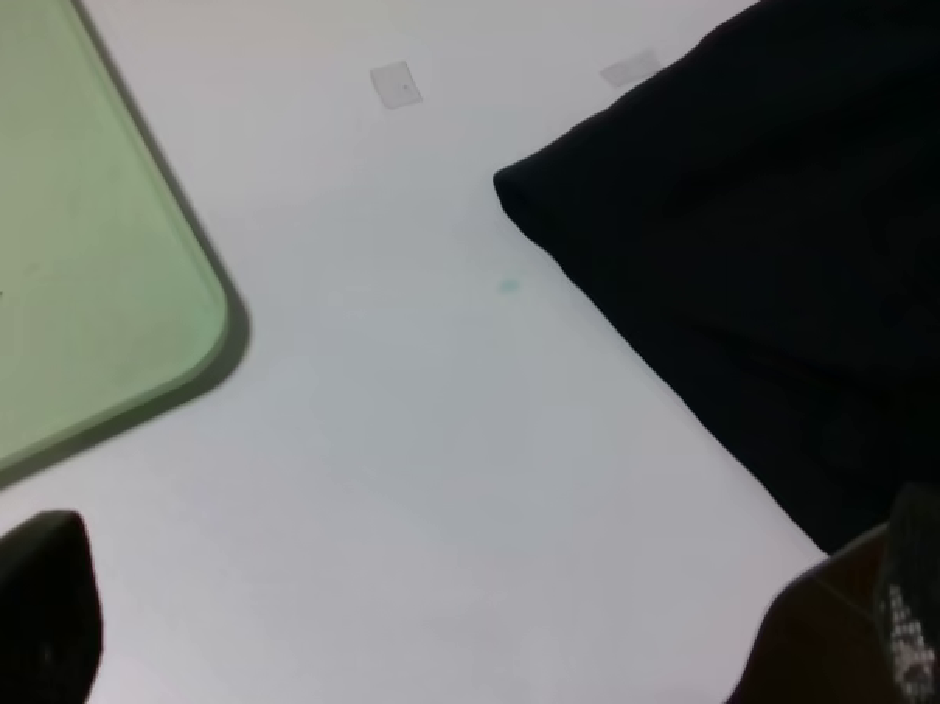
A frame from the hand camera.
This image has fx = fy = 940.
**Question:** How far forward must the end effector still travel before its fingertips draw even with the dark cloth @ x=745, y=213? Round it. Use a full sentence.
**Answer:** Moving straight along its axis, the tool tip reaches the level of the dark cloth @ x=745, y=213 after 32 centimeters.

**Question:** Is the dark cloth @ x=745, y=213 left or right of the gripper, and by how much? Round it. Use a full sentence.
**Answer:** The left-right offset of the dark cloth @ x=745, y=213 with respect to the end effector is 13 centimeters right.

